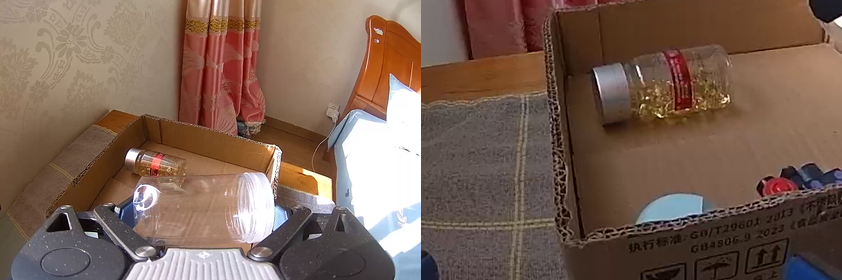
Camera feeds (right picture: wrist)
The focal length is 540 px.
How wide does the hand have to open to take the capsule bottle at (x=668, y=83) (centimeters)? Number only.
4.5
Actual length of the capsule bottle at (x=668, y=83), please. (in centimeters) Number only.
9.3
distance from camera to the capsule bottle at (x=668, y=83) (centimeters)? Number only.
35.0
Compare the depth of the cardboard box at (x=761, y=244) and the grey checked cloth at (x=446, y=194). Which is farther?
grey checked cloth
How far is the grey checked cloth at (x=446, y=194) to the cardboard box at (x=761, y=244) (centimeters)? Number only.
21.0
